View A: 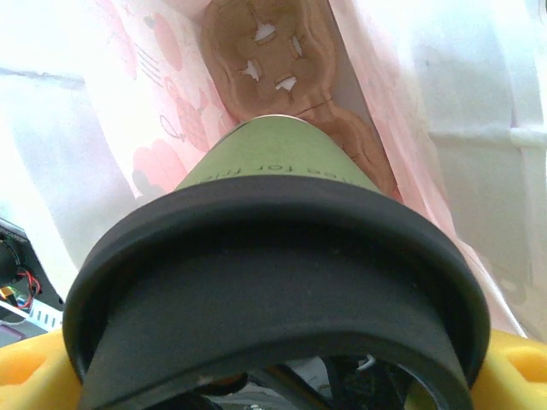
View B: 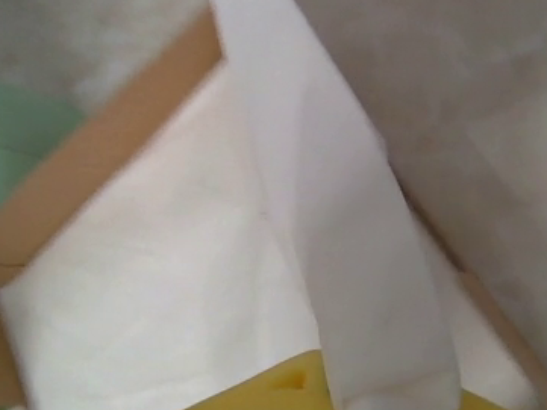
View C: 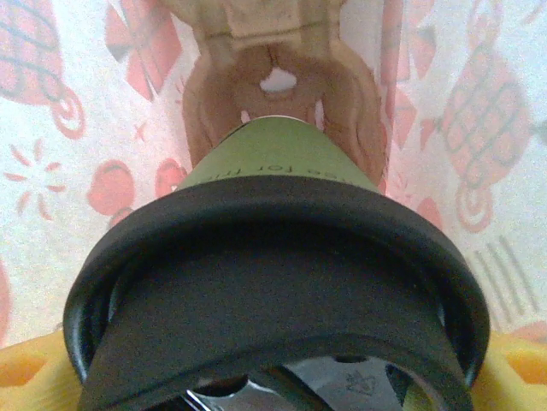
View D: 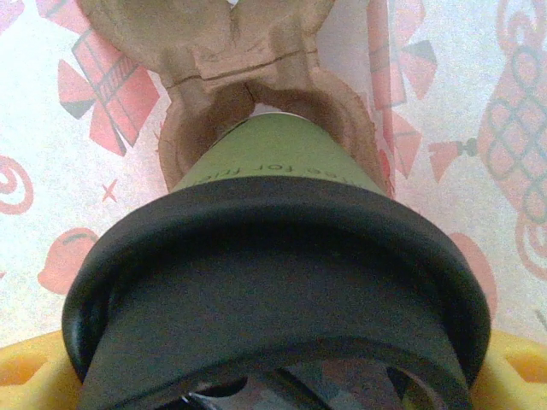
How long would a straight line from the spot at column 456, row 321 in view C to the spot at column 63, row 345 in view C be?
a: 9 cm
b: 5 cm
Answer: a
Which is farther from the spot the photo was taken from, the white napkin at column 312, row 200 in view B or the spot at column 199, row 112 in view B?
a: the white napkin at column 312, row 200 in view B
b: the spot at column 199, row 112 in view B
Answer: b
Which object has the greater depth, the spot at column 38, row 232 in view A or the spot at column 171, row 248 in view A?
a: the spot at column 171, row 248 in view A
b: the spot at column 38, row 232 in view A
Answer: b
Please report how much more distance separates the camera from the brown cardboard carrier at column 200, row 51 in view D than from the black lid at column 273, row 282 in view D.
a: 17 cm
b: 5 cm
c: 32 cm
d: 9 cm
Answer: d
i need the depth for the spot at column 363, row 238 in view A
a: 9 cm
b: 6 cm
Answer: b
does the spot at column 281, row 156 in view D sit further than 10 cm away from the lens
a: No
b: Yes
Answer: a
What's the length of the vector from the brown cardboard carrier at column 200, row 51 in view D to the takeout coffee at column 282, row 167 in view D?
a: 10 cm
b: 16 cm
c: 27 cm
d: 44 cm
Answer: a
